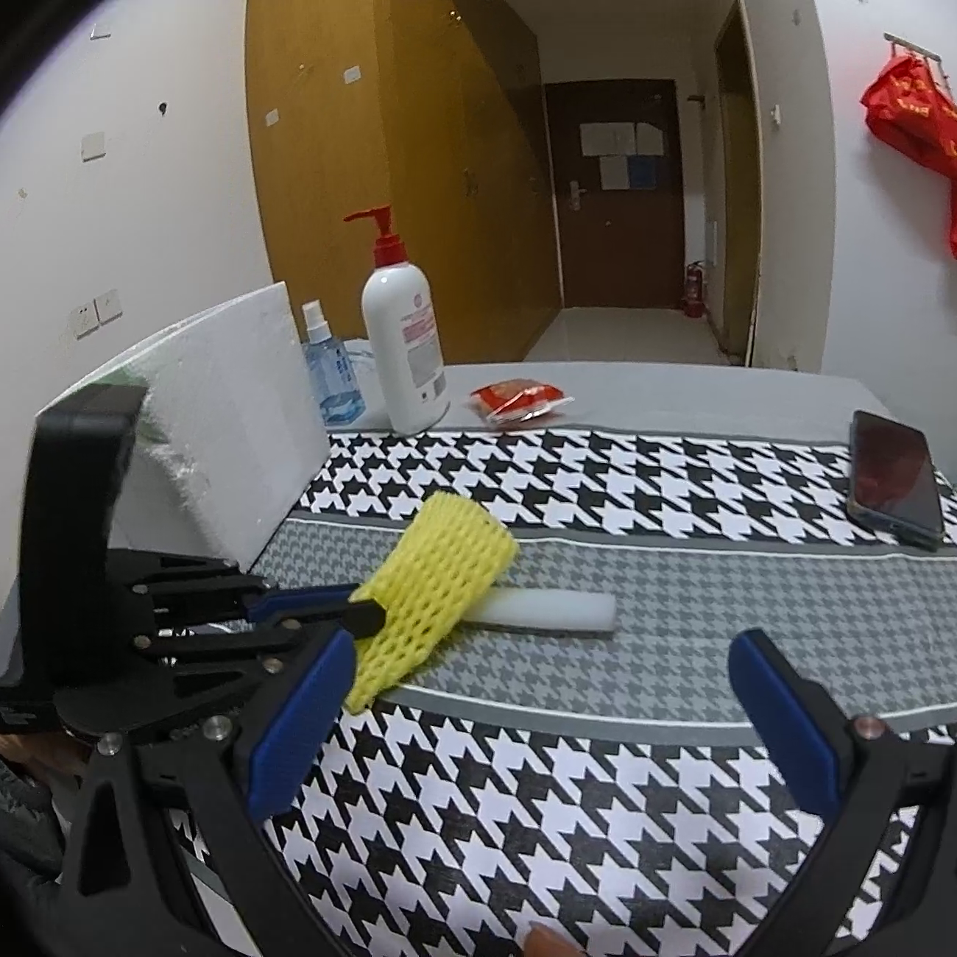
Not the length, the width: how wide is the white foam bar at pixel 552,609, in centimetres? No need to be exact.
~2 cm
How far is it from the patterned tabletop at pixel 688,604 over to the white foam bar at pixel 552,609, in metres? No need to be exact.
~0.07 m
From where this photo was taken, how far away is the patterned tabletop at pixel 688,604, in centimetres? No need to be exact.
~21 cm
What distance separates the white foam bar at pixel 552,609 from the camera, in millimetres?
~201 mm
